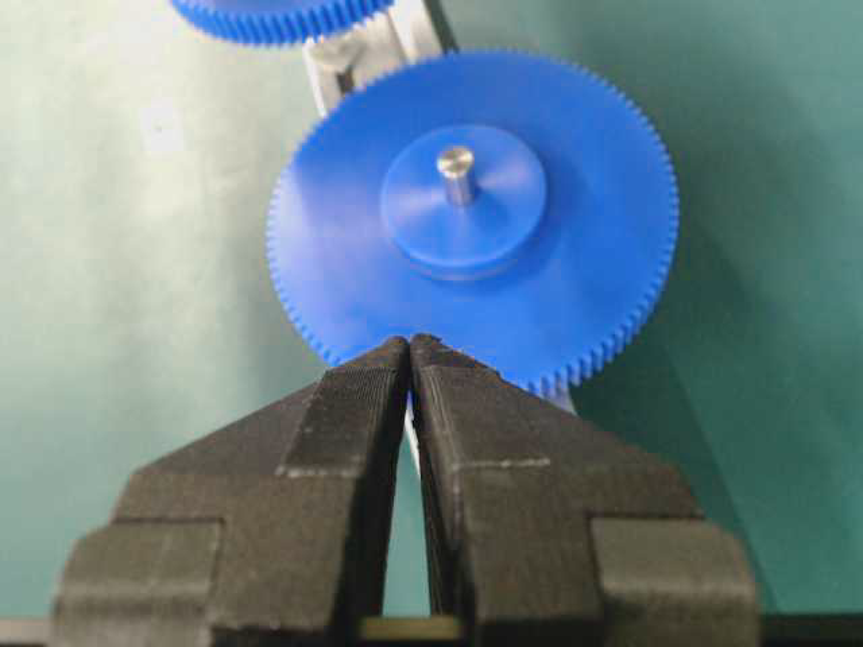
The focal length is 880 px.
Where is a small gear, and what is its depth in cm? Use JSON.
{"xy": [531, 263], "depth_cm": 30.1}
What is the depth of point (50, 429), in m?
0.362
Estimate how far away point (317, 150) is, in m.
0.333
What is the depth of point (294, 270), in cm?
31.2
